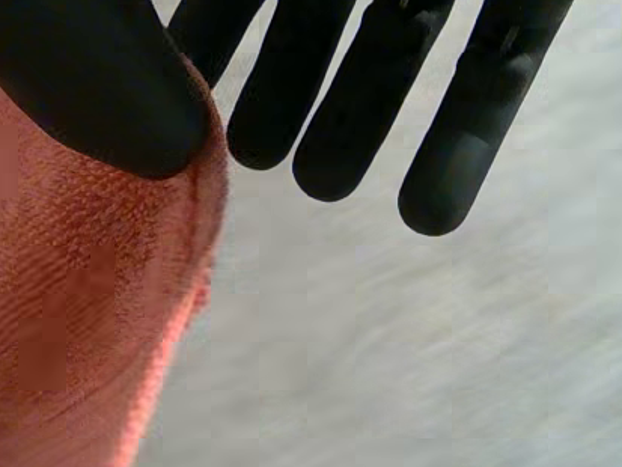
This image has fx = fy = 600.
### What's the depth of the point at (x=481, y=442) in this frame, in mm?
It's roughly 575 mm from the lens.

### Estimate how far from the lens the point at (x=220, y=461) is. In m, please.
It's about 0.517 m away.

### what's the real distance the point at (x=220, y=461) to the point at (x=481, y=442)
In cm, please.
My estimate is 24.4 cm.

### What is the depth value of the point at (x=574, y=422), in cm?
I'd estimate 59.9 cm.

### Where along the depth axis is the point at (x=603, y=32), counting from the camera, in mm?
Estimated at 666 mm.

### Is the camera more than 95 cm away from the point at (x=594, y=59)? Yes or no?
no

